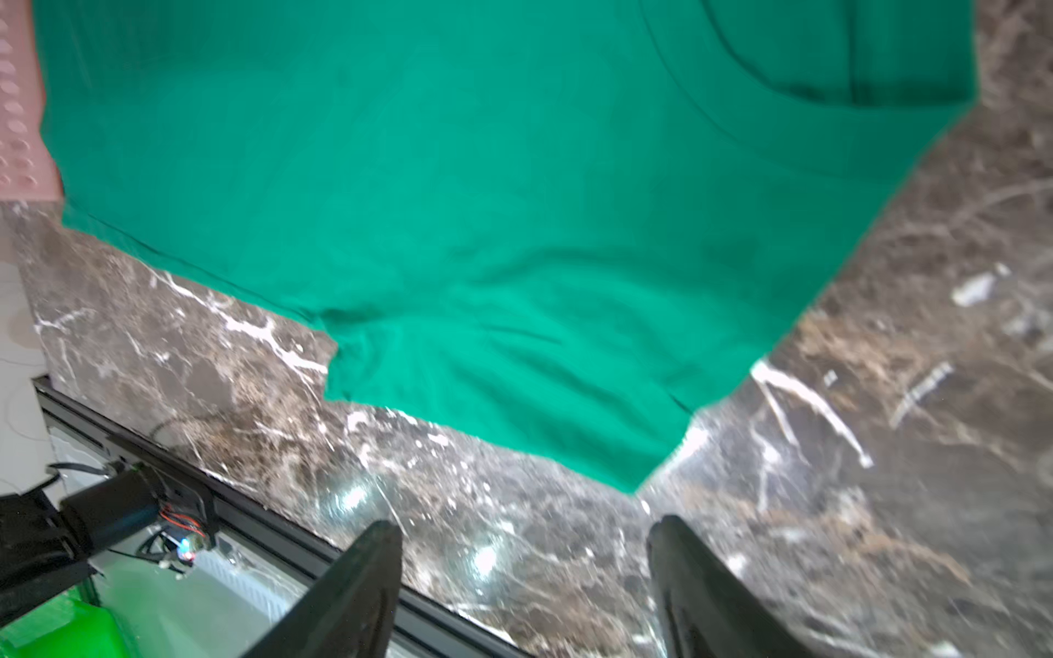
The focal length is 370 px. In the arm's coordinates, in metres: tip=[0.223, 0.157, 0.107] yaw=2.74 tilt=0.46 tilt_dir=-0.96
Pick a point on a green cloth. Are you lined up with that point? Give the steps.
Green cloth: pixel (553, 199)
Going straight down, the gripper lands at: (604, 393)
Offset right in the picture ≈ -0.028 m
Offset up in the picture ≈ 0.086 m
Picture right, in the arm's axes = (cos(yaw), sin(yaw)) = (cos(2.74), sin(2.74)) = (-0.920, 0.391)
Picture up, in the arm's axes = (-sin(yaw), cos(yaw)) = (-0.391, -0.920)
Move = offset right × picture right + offset up × picture up = -0.028 × (-0.920, 0.391) + 0.086 × (-0.391, -0.920) = (-0.008, -0.090) m
Goal = tip + move = (0.223, 0.157) + (-0.008, -0.090) = (0.215, 0.067) m
Length of the move = √((-0.008)² + (-0.090)²) = 0.090 m
Lined up (within 0.02 m)? 0.090 ≥ 0.02, so no
